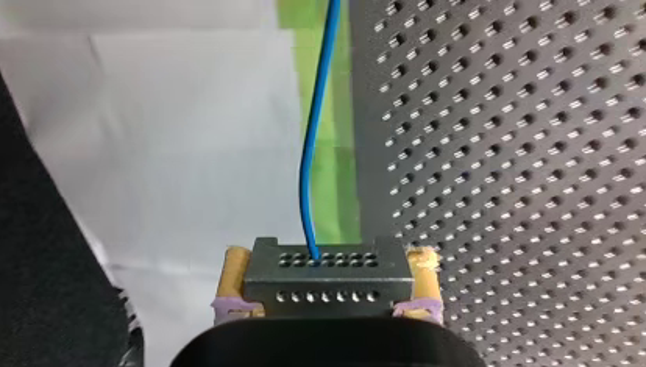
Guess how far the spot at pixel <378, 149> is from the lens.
Depth: 353 mm.
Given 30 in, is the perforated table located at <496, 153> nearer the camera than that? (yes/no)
Yes.
